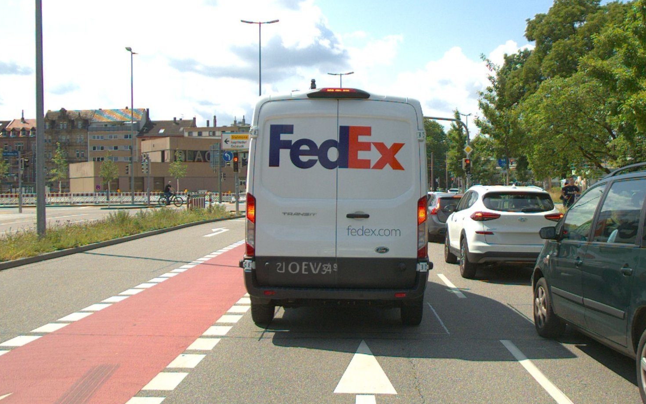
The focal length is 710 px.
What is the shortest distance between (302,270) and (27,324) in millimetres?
3301

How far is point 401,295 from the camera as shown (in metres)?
7.19

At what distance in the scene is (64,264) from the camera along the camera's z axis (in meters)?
14.4

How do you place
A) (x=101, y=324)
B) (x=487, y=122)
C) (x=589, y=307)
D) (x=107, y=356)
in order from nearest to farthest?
(x=589, y=307)
(x=107, y=356)
(x=101, y=324)
(x=487, y=122)

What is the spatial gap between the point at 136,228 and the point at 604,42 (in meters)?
16.0

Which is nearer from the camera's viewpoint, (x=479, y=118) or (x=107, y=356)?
(x=107, y=356)

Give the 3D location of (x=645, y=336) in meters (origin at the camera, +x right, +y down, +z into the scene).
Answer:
(2.41, 0.95, 5.16)

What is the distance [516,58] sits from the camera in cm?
7794

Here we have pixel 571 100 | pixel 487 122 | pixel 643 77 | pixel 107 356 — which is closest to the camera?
pixel 107 356

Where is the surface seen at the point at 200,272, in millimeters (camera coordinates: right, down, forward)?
(-2251, 1244, 13263)

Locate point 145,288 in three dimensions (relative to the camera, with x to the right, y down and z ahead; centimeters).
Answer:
(-276, 127, 1119)

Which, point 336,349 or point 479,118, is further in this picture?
point 479,118

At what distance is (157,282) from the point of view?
11.8 metres

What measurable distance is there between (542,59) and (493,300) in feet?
207

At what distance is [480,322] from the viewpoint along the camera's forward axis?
8332 millimetres

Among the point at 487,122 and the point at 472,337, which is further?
the point at 487,122

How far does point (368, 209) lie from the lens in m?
7.27

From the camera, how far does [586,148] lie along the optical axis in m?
36.9

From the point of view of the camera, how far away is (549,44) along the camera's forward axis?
68105 millimetres

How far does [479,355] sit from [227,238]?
15935mm

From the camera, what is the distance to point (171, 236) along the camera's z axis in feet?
74.8

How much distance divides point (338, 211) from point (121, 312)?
3380 mm

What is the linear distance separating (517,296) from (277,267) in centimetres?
462
